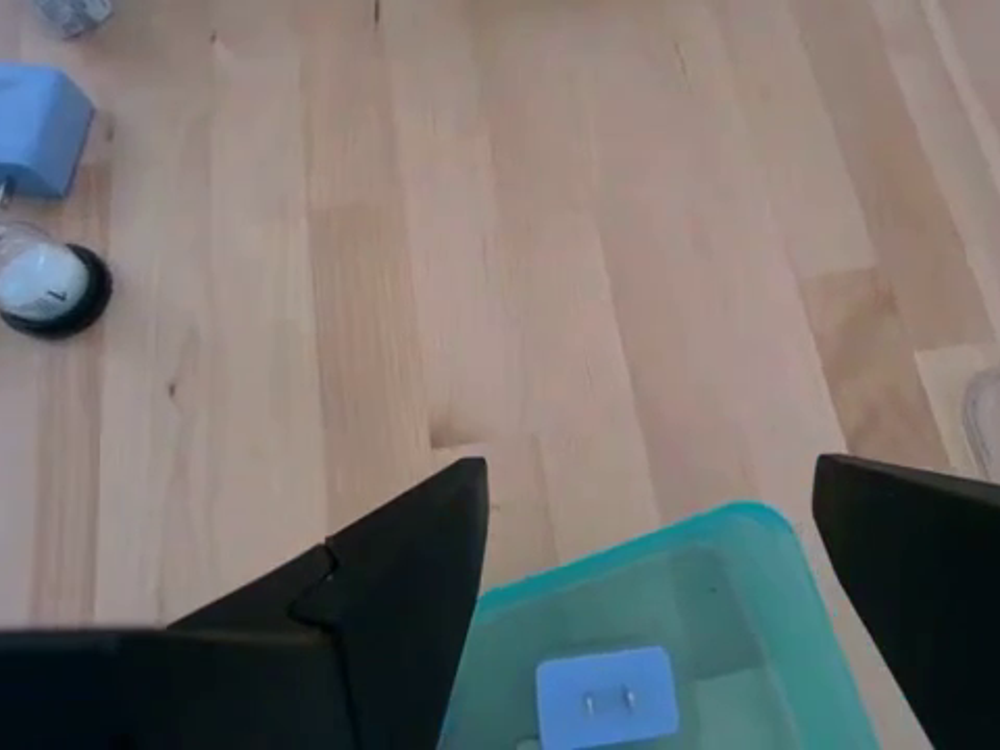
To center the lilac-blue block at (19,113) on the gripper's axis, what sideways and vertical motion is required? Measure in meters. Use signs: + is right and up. -0.280, 0.059
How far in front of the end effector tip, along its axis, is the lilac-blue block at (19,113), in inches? 9.4
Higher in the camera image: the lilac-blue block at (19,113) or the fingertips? the lilac-blue block at (19,113)
